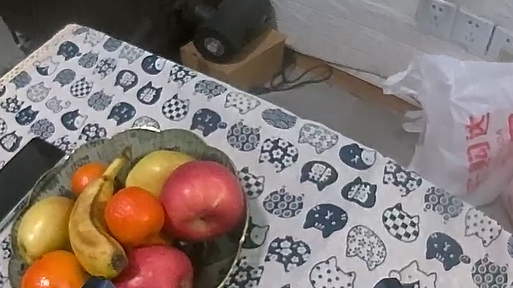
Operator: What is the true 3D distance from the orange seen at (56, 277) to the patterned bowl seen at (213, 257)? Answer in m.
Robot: It's about 0.136m.
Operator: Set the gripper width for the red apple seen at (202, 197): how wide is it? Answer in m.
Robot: Best guess: 0.067m.
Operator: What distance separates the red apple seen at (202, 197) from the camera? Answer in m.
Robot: I'd estimate 0.314m.
